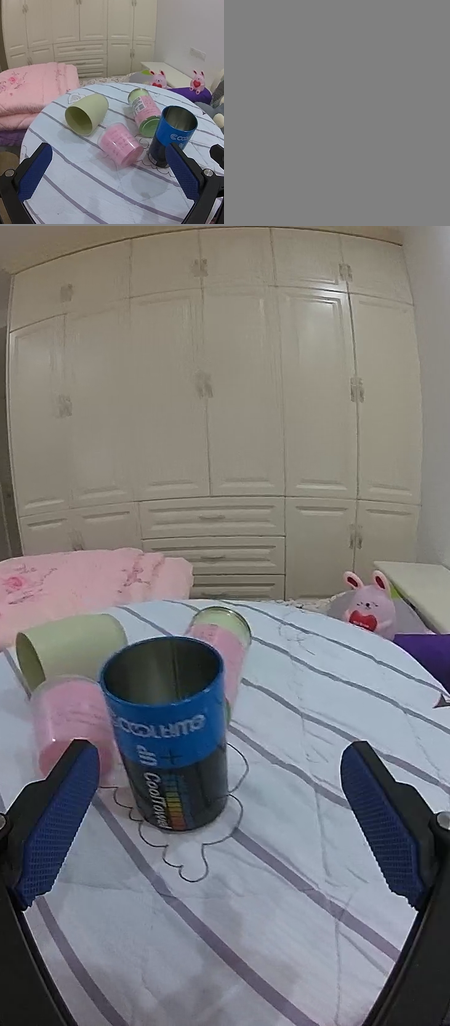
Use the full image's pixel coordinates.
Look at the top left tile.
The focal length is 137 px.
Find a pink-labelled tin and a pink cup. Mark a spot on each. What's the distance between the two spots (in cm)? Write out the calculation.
Pink-labelled tin: at (143, 111), depth ≈ 29.9 cm
Pink cup: at (120, 144), depth ≈ 22.5 cm
Difference across the image ≈ 7.7 cm
Depth difference = 29.9 - 22.5 = 7.4 cm
Total distance = √(difference across the image² + depth difference²) = √(7.7² + 7.4²) = 10.7 cm
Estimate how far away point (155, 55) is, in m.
1.996
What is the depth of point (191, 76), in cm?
130.5
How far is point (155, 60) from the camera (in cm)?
203.1
